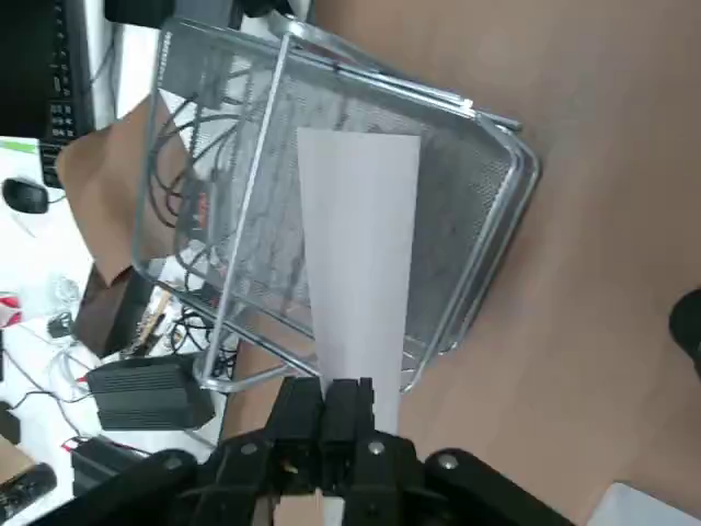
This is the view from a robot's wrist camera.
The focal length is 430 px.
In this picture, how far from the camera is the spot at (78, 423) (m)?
Along the camera's viewing axis, the spot at (78, 423) is 0.94 meters out.

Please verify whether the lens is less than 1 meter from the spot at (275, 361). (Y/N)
Y

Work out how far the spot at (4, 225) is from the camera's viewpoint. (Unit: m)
From where the picture was taken, the spot at (4, 225) is about 0.88 meters away.

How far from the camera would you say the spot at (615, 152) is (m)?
The distance between the lens and the spot at (615, 152) is 0.44 meters.

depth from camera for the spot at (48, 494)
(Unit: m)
The depth of the spot at (48, 494) is 1.05 meters.

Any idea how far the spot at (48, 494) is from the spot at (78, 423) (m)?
The actual distance between the spot at (48, 494) and the spot at (78, 423) is close to 0.29 meters.

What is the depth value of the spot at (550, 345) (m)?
The image puts the spot at (550, 345) at a depth of 0.50 meters.

